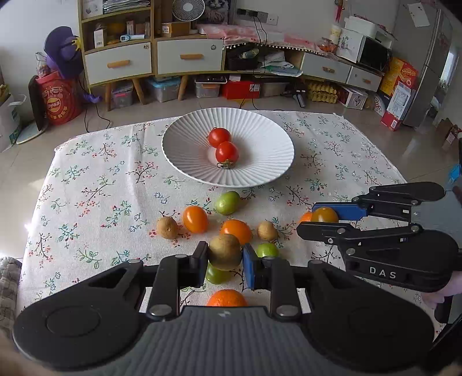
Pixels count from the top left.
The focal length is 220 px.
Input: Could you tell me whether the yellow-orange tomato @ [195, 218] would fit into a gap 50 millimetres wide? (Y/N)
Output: Y
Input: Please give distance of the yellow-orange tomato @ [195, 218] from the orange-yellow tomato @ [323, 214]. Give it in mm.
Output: Around 143 millimetres
